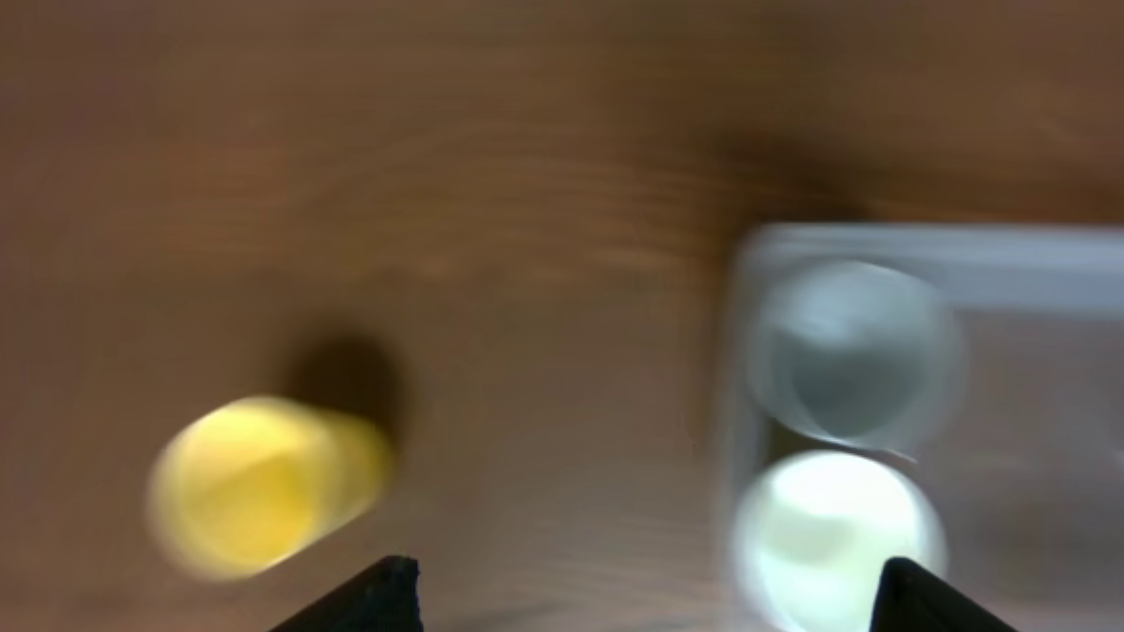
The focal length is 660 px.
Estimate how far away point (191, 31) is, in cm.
39.6
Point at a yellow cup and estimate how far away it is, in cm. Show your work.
Location: (267, 472)
Edges: (225, 405), (303, 548)
Size in the image = sqrt((303 - 225)**2 + (548 - 405)**2) = 163 px
Real size ~ 7.5 cm
Distance from the camera = focal length * real size / size in the image = 660 * 7.5 / 163 = 30.4 cm
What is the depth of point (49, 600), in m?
0.376
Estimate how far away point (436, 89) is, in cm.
38.4
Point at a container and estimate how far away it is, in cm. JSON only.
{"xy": [1088, 470], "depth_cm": 34.9}
